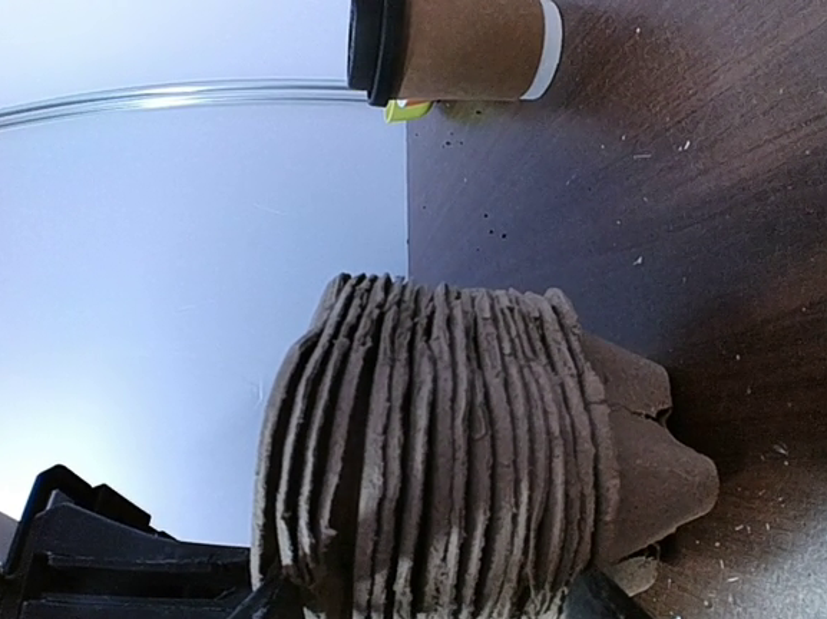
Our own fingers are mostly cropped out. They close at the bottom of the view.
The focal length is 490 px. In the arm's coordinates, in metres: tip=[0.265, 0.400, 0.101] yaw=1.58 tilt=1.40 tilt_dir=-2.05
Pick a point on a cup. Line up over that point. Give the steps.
Cup: pixel (413, 49)
Spot straight below the gripper: (753, 532)
Offset right in the picture: about -0.089 m
Offset up in the picture: about 0.196 m
Picture right, in the arm's axes = (cos(yaw), sin(yaw)) = (cos(1.58), sin(1.58)) = (-0.009, 1.000)
Picture up, in the arm's axes = (-sin(yaw), cos(yaw)) = (-1.000, -0.009)
Move = offset right * picture right + offset up * picture up = -0.089 * (-0.009, 1.000) + 0.196 * (-1.000, -0.009) = (-0.195, -0.091) m
New position = tip + move = (0.265, 0.400) + (-0.195, -0.091) = (0.070, 0.309) m
Distance to move = sqrt((-0.195)^2 + (-0.091)^2) = 0.215 m
Lined up already (within 0.02 m)? 0.215 >= 0.02, so no
